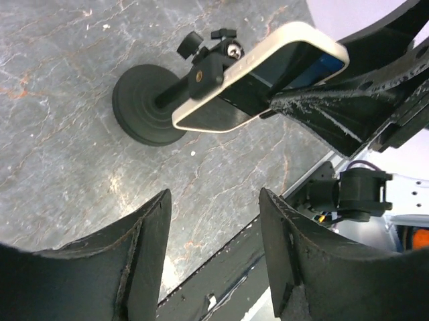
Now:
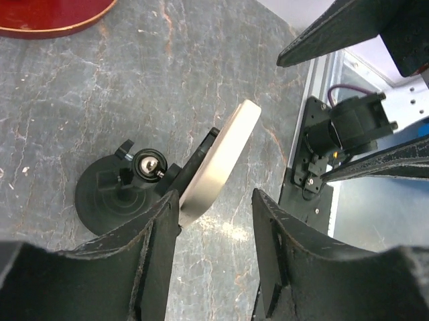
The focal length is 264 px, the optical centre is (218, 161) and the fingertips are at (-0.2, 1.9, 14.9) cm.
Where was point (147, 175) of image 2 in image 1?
[228, 55]
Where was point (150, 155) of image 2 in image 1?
[237, 44]
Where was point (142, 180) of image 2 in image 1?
[224, 54]
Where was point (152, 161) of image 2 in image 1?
[237, 50]
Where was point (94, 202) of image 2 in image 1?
[134, 89]
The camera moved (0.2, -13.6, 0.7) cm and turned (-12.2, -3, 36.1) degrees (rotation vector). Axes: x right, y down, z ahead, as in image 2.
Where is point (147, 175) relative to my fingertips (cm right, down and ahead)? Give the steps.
Same point in image 1: (228, 55)
Lens distortion: small
With the camera's turn undone = (228, 55) rotated by (12.2, 3, -36.1) degrees = (153, -1)
Disparity in y = -1 - 175 = -176 px
Pixels from centre = -1 - 161 = -162 px
Depth = (focal length * move down - pixels from centre * move ahead) / disparity = (264 * (-13.6) - (-162) * 0.7) / (-176) = (-3590.4 - (-113.4)) / (-176) = -3477 / (-176) = 19.8 cm
Right of the camera = (x - centre x) * depth / focal length = (147 - 218) * 19.8 / 264 = -5.3 cm
Down from the camera = (y - centre y) * depth / focal length = (175 - 161) * 19.8 / 264 = 1.1 cm
From the fingertips = (right, down, depth) - fingertips = (-5.3, 1.1, 19.8) - (-0.2, 1.9, 14.9) = (-5.1, -0.8, 4.9) cm
Is that point where the fingertips would close? no
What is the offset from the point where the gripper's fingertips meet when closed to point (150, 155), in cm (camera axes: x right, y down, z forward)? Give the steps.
Same point in image 1: (237, 44)
Lens distortion: small
With the camera's turn undone = (237, 44) rotated by (12.2, 3, -36.1) degrees = (153, -18)
Disparity in y = -18 - 155 = -173 px
Pixels from centre = -18 - 161 = -179 px
Depth = (focal length * move down - pixels from centre * move ahead) / disparity = (264 * (-13.6) - (-179) * 0.7) / (-173) = (-3590.4 - (-125.3)) / (-173) = -3465.1 / (-173) = 20.0 cm
Right of the camera = (x - centre x) * depth / focal length = (150 - 218) * 20.0 / 264 = -5.2 cm
Down from the camera = (y - centre y) * depth / focal length = (155 - 161) * 20.0 / 264 = -0.5 cm
From the fingertips = (right, down, depth) - fingertips = (-5.2, -0.5, 20.0) - (-0.2, 1.9, 14.9) = (-5.0, -2.4, 5.1) cm
Is that point where the fingertips would close? no
